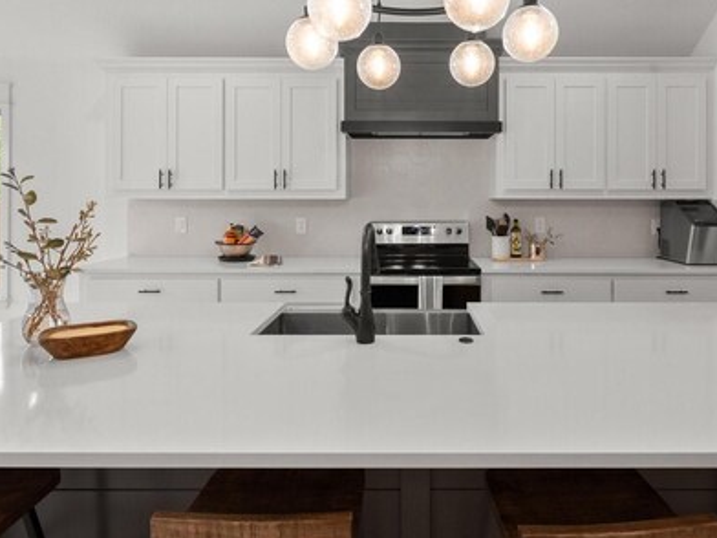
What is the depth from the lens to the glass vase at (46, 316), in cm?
160.2
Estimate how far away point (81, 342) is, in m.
1.529
